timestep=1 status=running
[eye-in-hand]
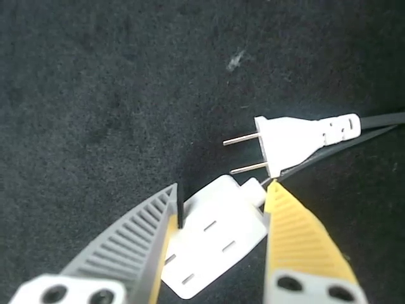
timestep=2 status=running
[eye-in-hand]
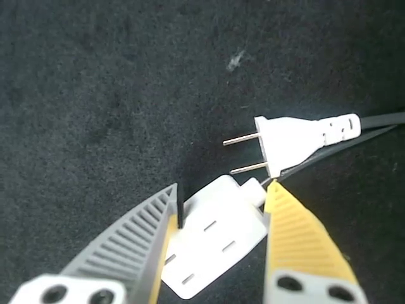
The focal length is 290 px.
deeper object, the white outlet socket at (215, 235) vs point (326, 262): The white outlet socket at (215, 235).
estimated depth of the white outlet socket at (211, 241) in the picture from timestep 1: 118 millimetres.
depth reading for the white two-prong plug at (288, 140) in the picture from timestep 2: 111 millimetres.
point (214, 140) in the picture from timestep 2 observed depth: 125 millimetres.
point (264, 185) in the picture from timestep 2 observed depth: 127 millimetres.
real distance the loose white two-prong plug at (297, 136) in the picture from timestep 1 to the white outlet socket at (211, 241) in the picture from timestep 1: 54 millimetres.
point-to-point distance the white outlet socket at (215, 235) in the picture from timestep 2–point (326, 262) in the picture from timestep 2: 45 millimetres.
